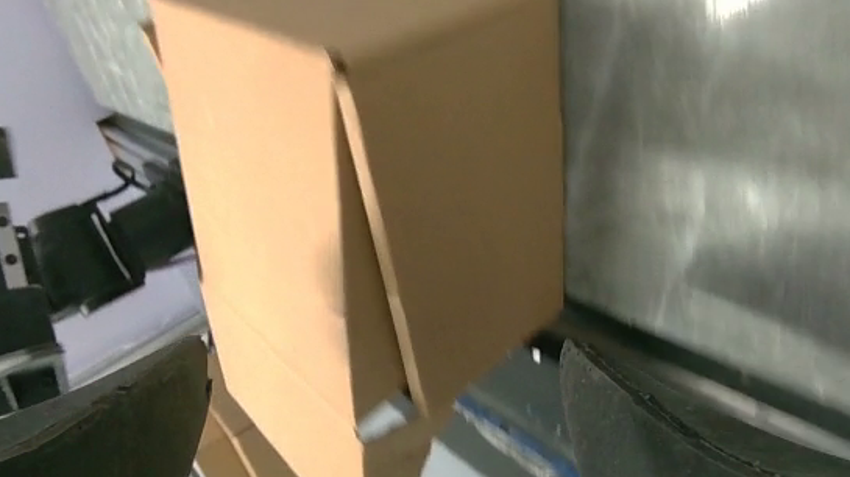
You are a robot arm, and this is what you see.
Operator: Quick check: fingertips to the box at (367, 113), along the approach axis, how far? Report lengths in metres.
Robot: 0.022 metres
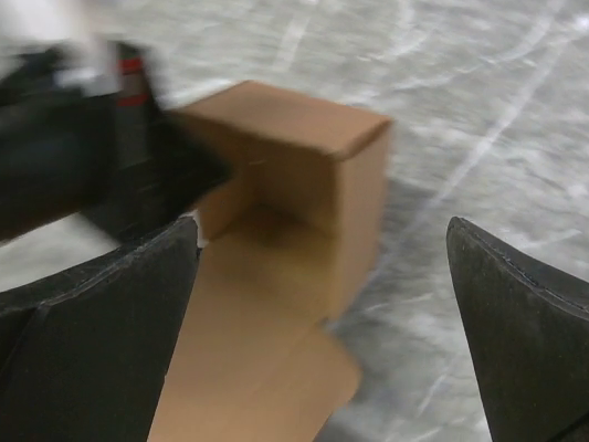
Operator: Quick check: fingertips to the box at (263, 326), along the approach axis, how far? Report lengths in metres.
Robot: 0.013 metres
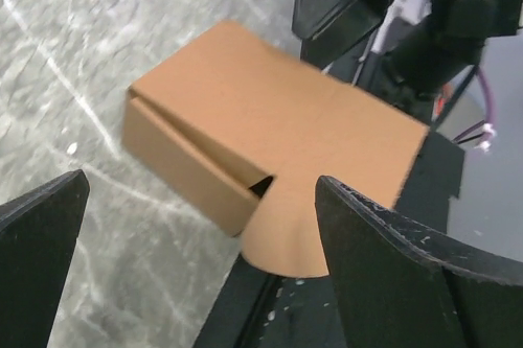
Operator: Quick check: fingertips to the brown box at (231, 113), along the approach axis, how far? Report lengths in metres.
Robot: 0.083 metres
